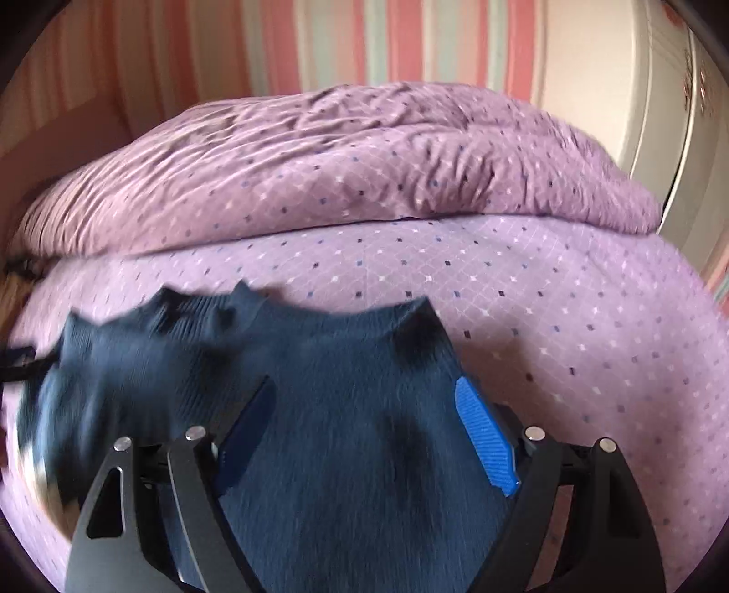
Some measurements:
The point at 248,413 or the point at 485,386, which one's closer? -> The point at 248,413.
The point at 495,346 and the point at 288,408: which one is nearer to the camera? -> The point at 288,408.
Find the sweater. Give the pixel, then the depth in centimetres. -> 346,402, 16.7 cm
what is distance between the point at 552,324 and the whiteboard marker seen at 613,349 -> Not in this picture.
